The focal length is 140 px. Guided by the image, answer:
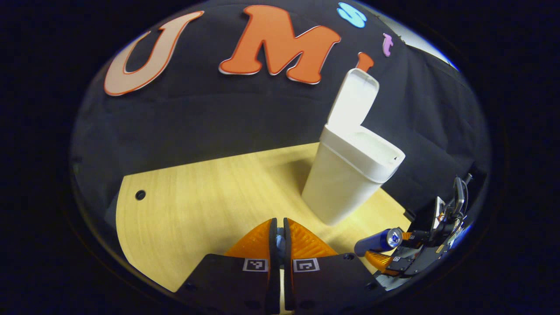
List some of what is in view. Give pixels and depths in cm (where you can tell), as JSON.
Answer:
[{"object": "wooden desktop", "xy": [192, 210], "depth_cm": 38.0}, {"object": "garbage bin", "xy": [345, 183]}, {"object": "pop can", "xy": [378, 241]}]

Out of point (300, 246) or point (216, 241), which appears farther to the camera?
point (216, 241)

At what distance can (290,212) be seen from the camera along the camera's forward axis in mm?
450

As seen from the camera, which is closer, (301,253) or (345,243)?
(301,253)

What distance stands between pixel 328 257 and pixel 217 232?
392 millimetres

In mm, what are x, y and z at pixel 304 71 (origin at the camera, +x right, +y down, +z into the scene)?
(93, -368, 415)

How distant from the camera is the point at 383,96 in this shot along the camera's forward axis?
616mm

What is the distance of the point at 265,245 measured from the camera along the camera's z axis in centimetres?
8.2

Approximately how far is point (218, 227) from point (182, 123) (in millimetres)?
407

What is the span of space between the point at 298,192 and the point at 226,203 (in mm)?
274

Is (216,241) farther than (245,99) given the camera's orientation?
No

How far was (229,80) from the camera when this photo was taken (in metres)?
0.348

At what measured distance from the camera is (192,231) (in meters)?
0.315

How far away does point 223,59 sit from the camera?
0.906 feet

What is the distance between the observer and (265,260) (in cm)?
6.1

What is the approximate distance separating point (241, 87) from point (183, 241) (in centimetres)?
57.2

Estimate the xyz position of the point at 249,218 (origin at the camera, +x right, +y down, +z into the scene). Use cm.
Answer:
(-9.4, 21.2, 40.4)

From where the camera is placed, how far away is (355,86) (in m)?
0.284
